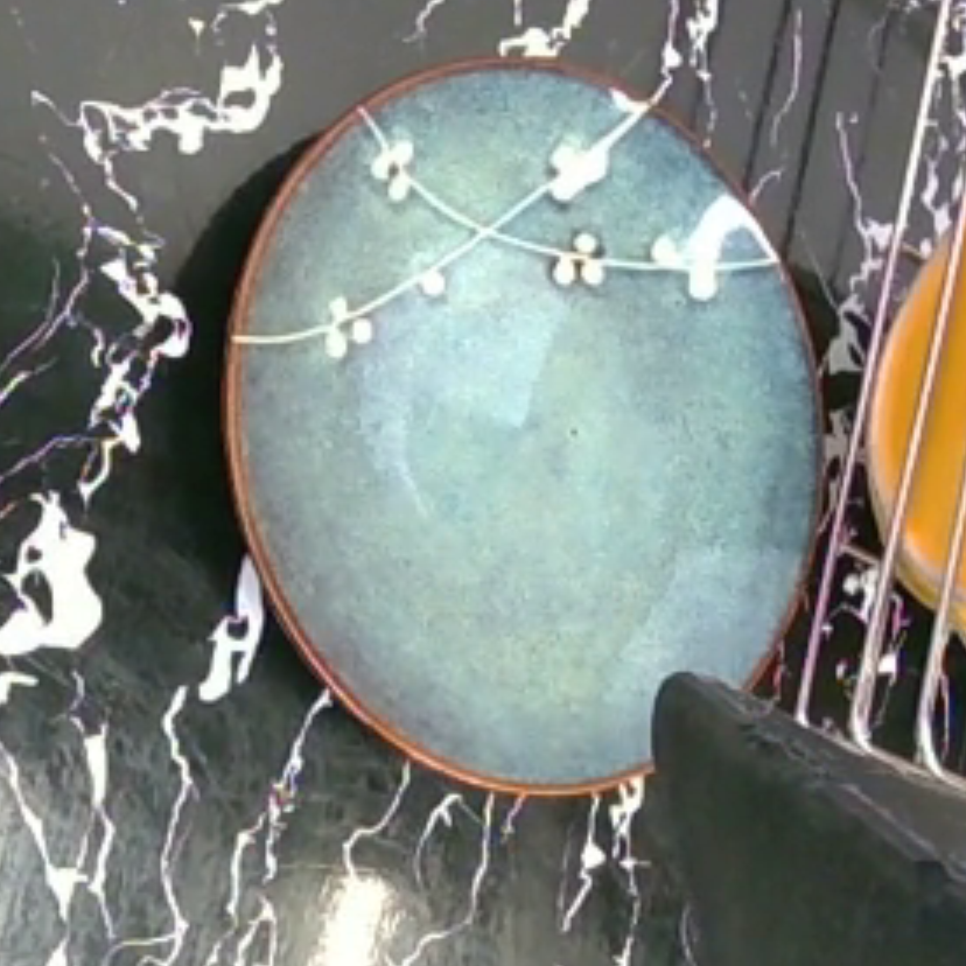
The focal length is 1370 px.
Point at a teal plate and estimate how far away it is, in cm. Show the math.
Pixel: (523, 414)
Edge pixels: (521, 64), (521, 789)
Size in the image = 789 - 64 = 725 px
Physical size ≈ 20.8 cm
Distance = focal length · physical size / size in the image = 1370 · 20.8 / 725 = 39.3 cm
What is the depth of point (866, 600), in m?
0.49
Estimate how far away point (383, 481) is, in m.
0.39
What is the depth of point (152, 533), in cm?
36.4
